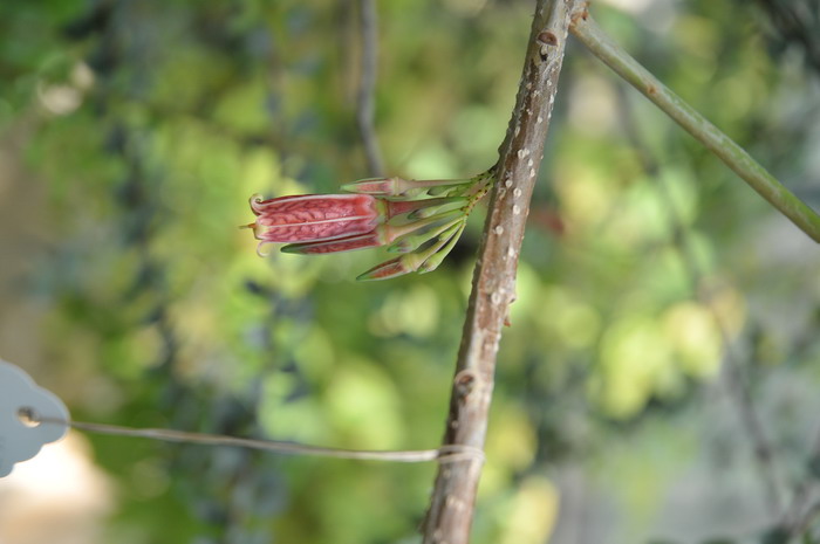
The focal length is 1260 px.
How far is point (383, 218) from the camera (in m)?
0.236
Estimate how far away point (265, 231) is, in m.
0.239
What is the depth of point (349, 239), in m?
0.236
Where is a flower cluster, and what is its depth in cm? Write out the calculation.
Position in the image: (375, 221)
Edges: (246, 226), (469, 212)
Size in the image = √((469 − 246)² + (226 − 212)²) = 223 px
Actual size ≈ 4.2 cm
Depth = focal length × actual size ÷ size in the image = 1260 × 4.2 ÷ 223 = 23.7 cm
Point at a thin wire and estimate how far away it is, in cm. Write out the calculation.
Position in the image: (278, 445)
Edges: (35, 420), (482, 459)
Size in the image = √((482 − 35)² + (459 − 420)²) = 449 px
Actual size ≈ 8.7 cm
Depth = focal length × actual size ÷ size in the image = 1260 × 8.7 ÷ 449 = 24.4 cm
